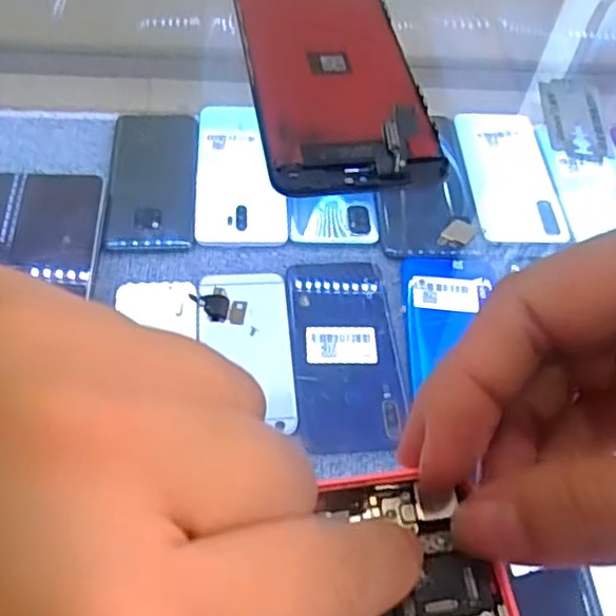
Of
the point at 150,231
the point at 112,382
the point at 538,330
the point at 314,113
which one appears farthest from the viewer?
the point at 150,231

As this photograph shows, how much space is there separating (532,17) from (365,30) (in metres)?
1.41

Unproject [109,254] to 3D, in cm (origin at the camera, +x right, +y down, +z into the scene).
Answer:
(-15.2, -4.1, 52.3)

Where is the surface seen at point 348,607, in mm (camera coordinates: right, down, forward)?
(6, 42, 95)

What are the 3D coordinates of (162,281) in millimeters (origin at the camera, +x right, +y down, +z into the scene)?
(-111, -21, 522)

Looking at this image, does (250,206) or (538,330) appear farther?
(250,206)

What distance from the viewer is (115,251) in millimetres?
526

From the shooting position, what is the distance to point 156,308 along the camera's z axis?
500mm

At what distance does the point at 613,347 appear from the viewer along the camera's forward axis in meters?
0.15

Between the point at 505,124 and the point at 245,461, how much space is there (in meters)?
0.63

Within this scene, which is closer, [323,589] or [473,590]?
[323,589]

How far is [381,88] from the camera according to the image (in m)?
0.23

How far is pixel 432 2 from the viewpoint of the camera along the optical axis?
144.6cm

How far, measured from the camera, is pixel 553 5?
1465 millimetres

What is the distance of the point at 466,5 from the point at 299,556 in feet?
5.07

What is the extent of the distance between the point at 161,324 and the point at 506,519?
39.5 cm

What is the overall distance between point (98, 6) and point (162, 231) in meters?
0.77

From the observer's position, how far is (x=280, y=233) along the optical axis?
55.1 cm

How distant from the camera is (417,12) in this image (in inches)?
57.15

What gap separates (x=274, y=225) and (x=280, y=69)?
1.060 feet

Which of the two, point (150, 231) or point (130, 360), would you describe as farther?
point (150, 231)

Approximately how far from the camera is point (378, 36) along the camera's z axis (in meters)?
0.25

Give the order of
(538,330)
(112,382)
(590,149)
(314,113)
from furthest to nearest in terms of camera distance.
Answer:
1. (590,149)
2. (314,113)
3. (538,330)
4. (112,382)
